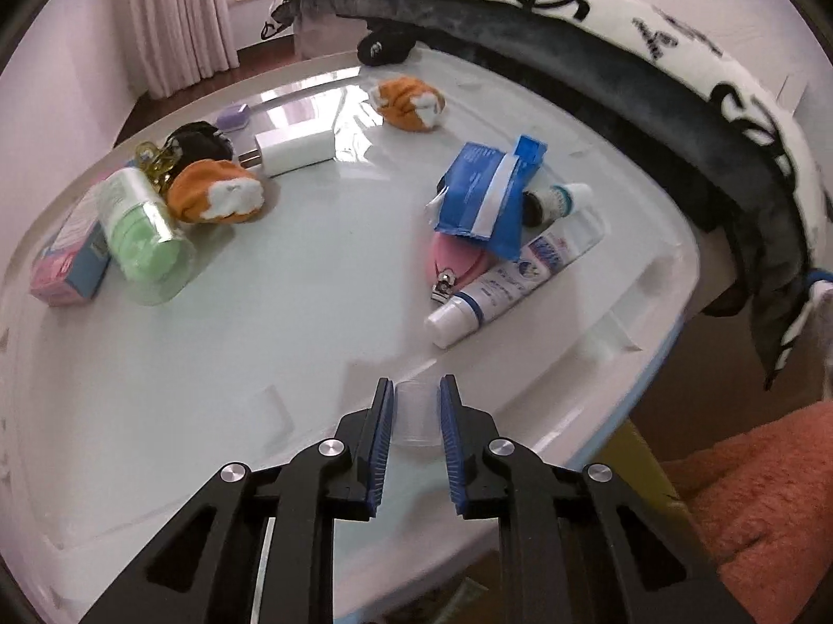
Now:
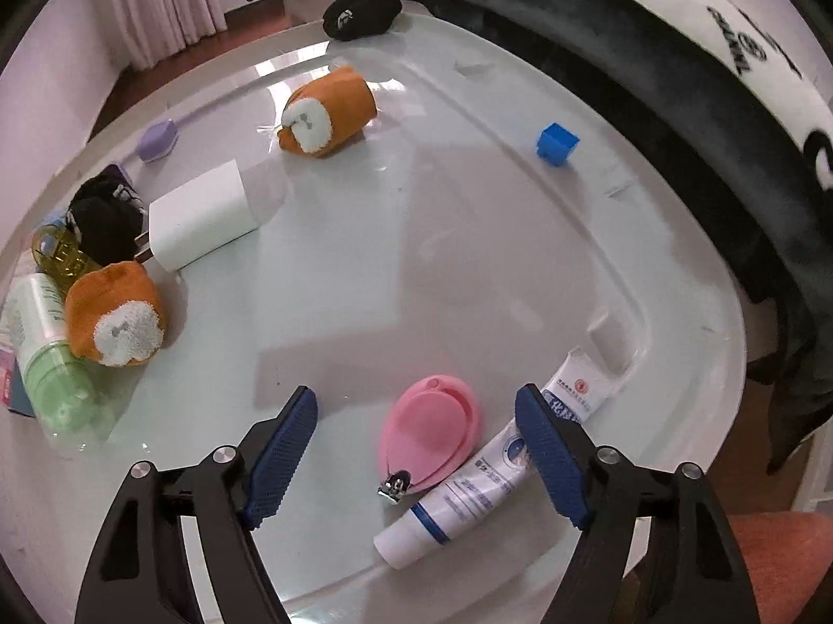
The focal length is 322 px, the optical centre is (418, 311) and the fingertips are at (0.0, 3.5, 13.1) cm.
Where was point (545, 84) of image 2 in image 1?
[525, 95]
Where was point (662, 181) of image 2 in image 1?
[618, 152]
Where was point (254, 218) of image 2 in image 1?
[335, 152]
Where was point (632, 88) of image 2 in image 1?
[583, 89]
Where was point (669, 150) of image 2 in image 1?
[623, 132]
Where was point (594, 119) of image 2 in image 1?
[561, 115]
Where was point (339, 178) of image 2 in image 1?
[398, 141]
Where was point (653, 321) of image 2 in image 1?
[614, 221]
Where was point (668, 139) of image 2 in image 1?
[619, 123]
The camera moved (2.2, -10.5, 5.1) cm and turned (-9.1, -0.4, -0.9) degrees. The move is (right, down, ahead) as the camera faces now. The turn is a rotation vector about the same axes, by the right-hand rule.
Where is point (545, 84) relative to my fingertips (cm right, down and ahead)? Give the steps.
Match in image 1: (525, 95)
Lens distortion: too large to triangulate
Depth by eye ≈ 19.4 cm
Right of the camera ≈ 10.1 cm
Down from the camera ≈ -18.1 cm
Offset = (right, down, depth) − fingertips = (10.1, -18.1, 19.4) − (0.0, 3.5, 13.1) = (10.1, -21.6, 6.3) cm
Between the fingers? no
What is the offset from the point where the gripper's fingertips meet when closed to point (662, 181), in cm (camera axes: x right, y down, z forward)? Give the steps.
Match in image 1: (618, 152)
Lens distortion: too large to triangulate
Depth by eye ≈ 16.2 cm
Right of the camera ≈ 16.9 cm
Down from the camera ≈ -9.1 cm
Offset = (right, down, depth) − fingertips = (16.9, -9.1, 16.2) − (0.0, 3.5, 13.1) = (16.9, -12.6, 3.1) cm
Between the fingers? no
